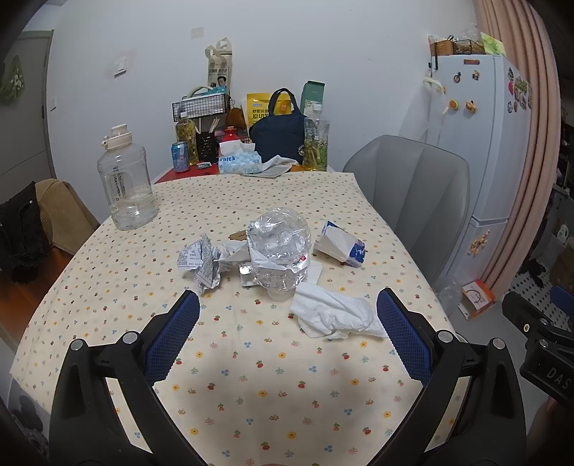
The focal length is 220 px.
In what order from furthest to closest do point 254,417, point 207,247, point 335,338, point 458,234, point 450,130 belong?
point 450,130 > point 458,234 > point 207,247 > point 335,338 > point 254,417

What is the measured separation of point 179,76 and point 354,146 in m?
1.009

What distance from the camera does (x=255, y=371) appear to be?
18.4cm

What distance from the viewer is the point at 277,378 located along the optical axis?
178 mm

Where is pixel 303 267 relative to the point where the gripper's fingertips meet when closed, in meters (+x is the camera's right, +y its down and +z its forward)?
(0.020, 0.008, 0.118)

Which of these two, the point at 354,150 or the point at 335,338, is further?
the point at 354,150

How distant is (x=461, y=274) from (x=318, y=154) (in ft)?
3.548

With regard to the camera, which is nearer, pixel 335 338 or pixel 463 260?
pixel 335 338

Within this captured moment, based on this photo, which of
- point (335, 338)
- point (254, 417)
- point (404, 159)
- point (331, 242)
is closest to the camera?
point (254, 417)

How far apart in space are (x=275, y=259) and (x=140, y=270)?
0.781 ft

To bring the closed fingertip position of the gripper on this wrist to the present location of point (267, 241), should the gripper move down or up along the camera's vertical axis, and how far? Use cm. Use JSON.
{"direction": "up", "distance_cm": 2.2}

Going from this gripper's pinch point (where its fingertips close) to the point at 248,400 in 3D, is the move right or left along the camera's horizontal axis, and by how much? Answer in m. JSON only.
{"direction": "left", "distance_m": 0.035}

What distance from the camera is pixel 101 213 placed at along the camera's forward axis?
1.070 meters

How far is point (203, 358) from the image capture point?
0.190 metres

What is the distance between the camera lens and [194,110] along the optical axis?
82.1cm

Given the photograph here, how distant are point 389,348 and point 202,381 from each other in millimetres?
200

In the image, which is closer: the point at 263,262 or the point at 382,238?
the point at 263,262

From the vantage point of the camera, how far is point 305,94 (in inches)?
35.34

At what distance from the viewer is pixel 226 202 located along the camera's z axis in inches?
20.03

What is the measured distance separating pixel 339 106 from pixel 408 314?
116.0 cm

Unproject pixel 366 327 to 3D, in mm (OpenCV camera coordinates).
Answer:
(80, 98, 195)

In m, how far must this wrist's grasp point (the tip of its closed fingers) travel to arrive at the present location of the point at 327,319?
0.101

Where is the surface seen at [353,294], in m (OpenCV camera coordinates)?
(0.089, 0.086, 0.273)

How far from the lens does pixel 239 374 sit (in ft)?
0.587

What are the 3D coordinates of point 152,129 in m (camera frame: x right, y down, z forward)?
(-0.716, -0.534, 0.927)

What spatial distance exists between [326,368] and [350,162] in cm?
71.3

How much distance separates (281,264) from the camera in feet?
0.780
